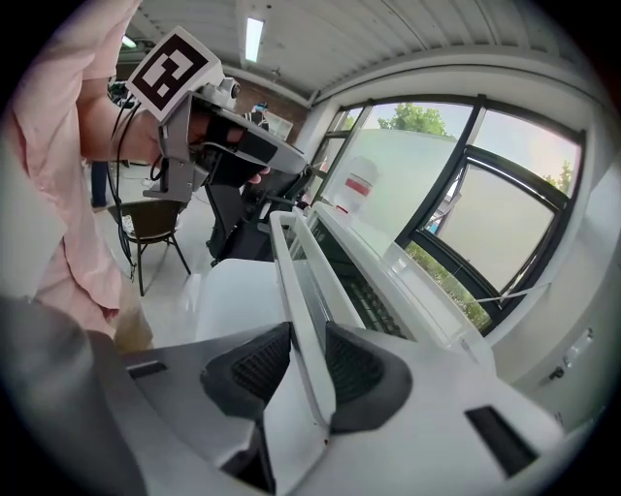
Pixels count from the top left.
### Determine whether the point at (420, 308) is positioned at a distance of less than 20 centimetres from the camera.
Yep.

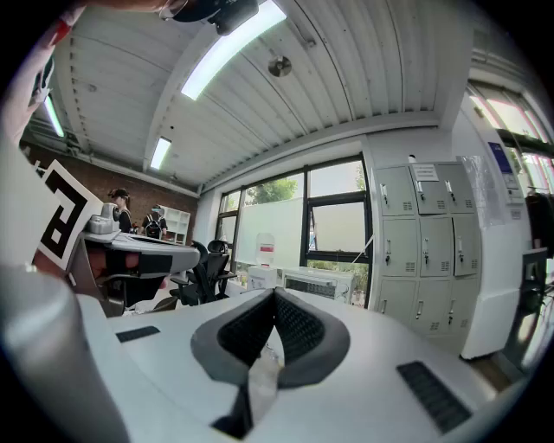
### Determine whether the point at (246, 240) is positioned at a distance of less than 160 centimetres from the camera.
Nope.

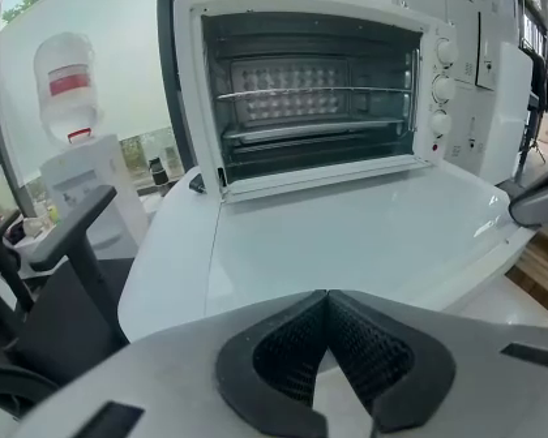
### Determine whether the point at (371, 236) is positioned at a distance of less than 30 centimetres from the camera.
Yep.

